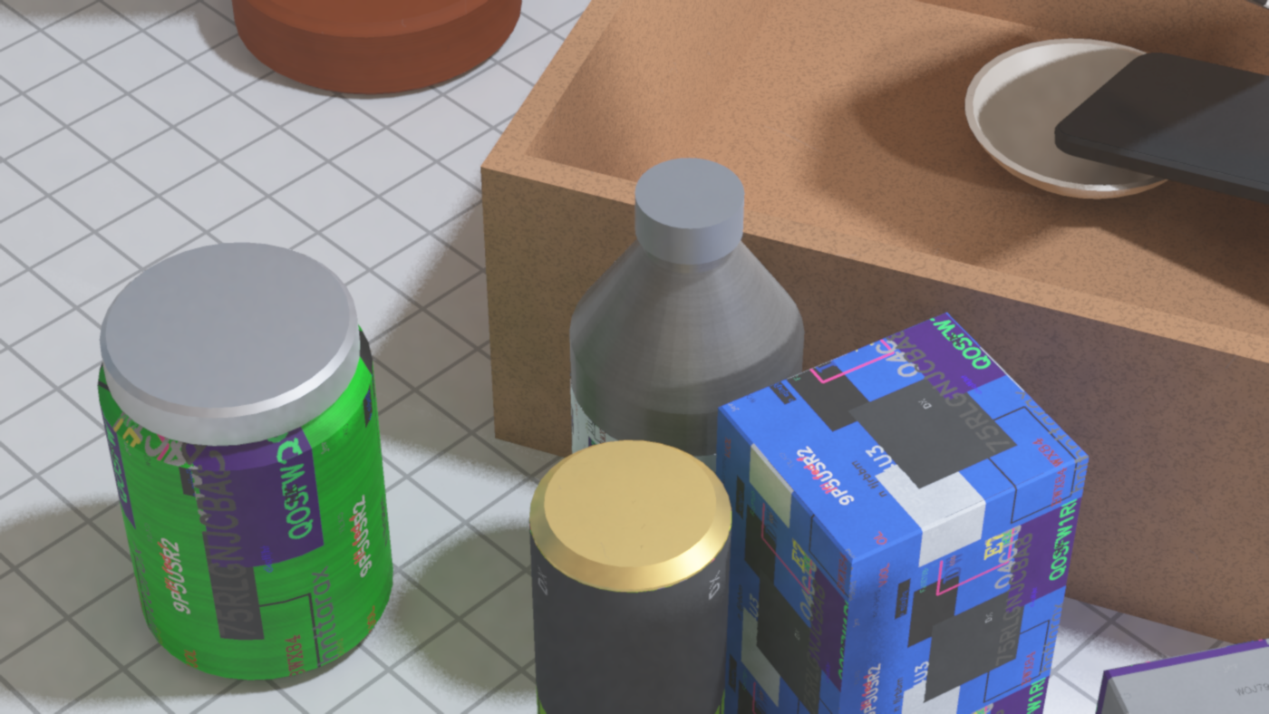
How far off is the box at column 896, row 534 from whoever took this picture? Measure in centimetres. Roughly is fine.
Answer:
66cm.
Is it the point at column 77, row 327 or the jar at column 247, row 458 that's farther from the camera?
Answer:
The point at column 77, row 327.
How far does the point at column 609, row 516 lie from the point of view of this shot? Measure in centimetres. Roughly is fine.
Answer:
66cm.
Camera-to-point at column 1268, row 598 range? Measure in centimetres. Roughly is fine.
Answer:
79cm.
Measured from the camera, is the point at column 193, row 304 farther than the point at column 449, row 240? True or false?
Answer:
False.
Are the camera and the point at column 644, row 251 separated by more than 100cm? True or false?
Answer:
False.
